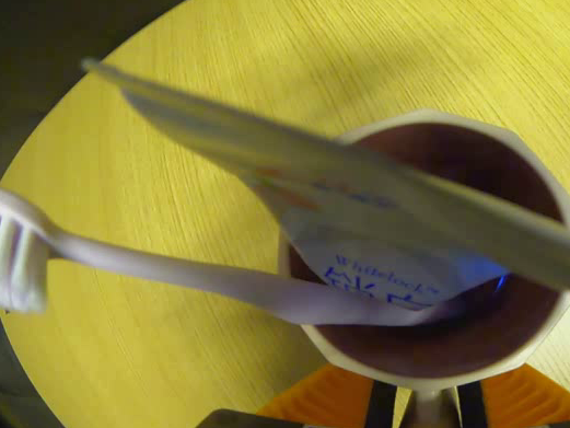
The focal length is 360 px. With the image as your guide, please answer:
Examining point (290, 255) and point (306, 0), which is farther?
point (306, 0)

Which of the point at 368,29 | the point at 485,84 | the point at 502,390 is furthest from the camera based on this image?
the point at 368,29

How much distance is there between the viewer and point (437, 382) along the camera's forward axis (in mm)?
74

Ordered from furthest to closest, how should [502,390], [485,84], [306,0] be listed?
[306,0] > [485,84] > [502,390]

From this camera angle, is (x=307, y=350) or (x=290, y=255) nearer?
(x=290, y=255)

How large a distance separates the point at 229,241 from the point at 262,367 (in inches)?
3.53

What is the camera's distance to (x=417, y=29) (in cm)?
19.8

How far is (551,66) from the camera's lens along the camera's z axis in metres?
0.158

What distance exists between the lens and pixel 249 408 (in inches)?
7.92

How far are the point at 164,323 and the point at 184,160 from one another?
131mm

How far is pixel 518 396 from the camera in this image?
0.071 meters

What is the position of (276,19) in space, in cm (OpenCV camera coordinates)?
(-2.2, -17.4, 24.9)

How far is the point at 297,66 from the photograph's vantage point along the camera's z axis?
0.750 feet

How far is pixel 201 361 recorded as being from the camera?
0.219 m

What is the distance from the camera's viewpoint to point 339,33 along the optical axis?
8.70 inches

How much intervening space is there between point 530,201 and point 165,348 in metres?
0.253

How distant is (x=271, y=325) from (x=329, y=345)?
126 millimetres

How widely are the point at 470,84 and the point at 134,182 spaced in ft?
0.862

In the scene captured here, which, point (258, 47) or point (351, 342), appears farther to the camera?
point (258, 47)

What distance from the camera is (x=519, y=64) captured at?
16.7cm

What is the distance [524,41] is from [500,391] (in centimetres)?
23.6

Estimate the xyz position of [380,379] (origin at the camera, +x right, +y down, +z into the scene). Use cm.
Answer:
(2.0, 4.9, 8.0)

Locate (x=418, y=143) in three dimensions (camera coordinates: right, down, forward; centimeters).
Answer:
(3.4, -2.1, 8.4)
